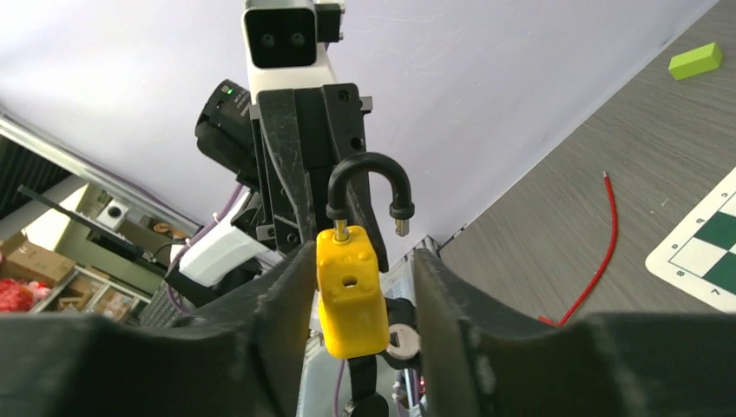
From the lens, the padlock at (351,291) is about 144 millimeters away.
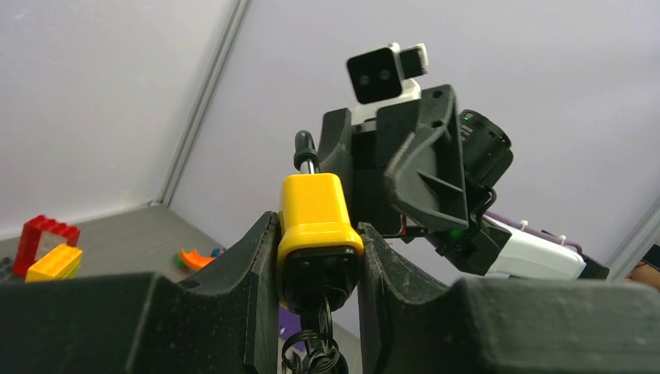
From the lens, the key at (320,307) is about 111 millimeters away.
